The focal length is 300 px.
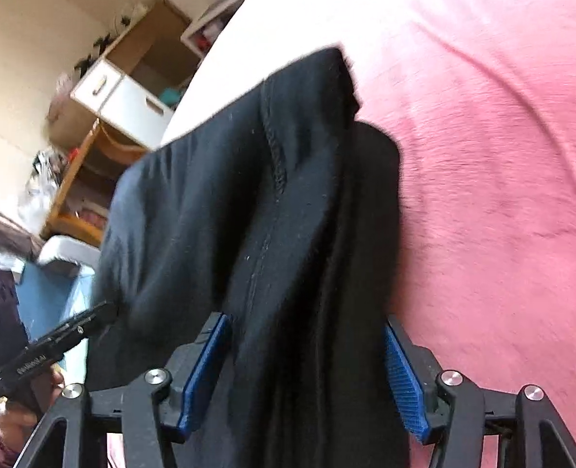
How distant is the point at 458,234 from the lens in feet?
0.38

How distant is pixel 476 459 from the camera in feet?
0.13

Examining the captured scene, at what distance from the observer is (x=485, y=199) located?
0.11 metres

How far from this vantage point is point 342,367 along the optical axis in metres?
0.10

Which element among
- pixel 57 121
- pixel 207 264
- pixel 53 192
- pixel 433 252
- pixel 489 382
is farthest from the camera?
pixel 57 121

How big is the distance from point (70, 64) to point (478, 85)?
2.12 metres

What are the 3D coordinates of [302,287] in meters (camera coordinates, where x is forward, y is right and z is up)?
(0.106, 0.005, -0.019)

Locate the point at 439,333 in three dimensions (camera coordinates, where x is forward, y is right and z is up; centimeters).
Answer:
(10.5, 6.0, -4.0)

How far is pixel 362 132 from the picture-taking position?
135mm

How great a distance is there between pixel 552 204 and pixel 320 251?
104 mm

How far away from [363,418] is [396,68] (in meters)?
0.21

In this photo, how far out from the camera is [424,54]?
168mm

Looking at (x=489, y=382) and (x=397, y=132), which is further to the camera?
(x=397, y=132)

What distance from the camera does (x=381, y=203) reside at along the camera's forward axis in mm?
123

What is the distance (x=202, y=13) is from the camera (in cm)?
134.0

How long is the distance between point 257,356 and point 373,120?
5.81 inches

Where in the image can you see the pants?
[230, 191]

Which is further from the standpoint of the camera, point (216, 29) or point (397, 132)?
point (216, 29)
